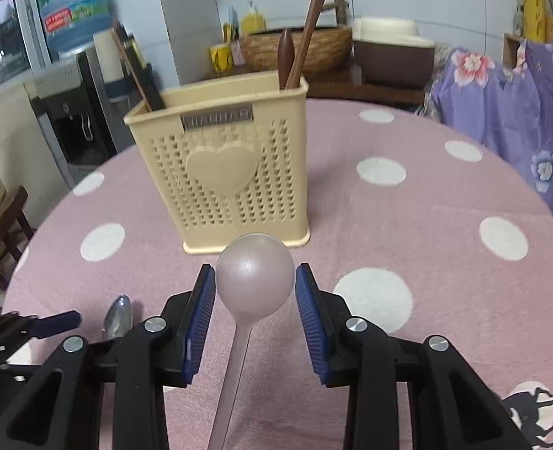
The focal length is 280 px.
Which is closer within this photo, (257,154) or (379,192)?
(257,154)

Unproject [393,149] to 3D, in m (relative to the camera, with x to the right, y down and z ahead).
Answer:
(0.187, -0.115, 0.405)

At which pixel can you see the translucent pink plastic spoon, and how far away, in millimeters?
[255,278], 126 millimeters

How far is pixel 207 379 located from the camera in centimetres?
18.8

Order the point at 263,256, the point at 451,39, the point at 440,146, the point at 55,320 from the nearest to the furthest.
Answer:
the point at 263,256 < the point at 55,320 < the point at 440,146 < the point at 451,39

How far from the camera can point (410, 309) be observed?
214mm

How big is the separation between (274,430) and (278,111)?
22.2 cm

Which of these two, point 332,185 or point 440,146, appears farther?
point 440,146

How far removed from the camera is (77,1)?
1.633ft

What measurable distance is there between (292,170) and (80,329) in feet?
0.845

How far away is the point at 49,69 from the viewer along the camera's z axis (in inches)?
23.69

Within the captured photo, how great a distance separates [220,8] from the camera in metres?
0.955

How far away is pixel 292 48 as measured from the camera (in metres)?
0.206

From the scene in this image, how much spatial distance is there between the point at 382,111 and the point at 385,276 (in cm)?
40.7

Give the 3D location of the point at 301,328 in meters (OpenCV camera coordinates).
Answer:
(0.021, 0.083, 0.216)

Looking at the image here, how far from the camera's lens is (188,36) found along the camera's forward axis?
0.837 m

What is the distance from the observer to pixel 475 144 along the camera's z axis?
395 millimetres

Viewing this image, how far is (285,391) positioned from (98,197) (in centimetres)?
40.0
